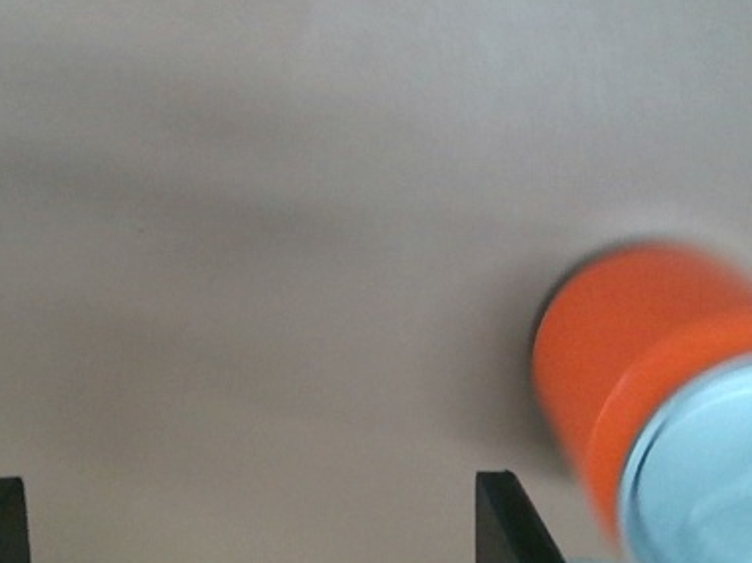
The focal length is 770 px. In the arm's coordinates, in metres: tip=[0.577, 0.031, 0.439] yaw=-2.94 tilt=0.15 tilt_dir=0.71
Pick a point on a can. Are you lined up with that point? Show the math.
Can: pixel (731, 419)
Spot straight below the gripper: (355, 179)
Gap right in the image ≈ 0.207 m
Gap up in the image ≈ -0.096 m
Image right, in the arm's axes = (cos(yaw), sin(yaw)) = (cos(-2.94), sin(-2.94)) = (-0.980, -0.200)
Image up, in the arm's axes = (-sin(yaw), cos(yaw)) = (0.200, -0.980)
Move = gap right × image right + gap up × image up = 0.207 × (-0.980, -0.200) + (-0.096) × (0.200, -0.980) = (-0.222, 0.053) m
Target = tip + move = (0.577, 0.031) + (-0.222, 0.053) = (0.355, 0.084) m
Distance to move = √((-0.222)² + 0.053²) = 0.228 m
Lined up (within 0.02 m)? 0.228 ≥ 0.02, so no
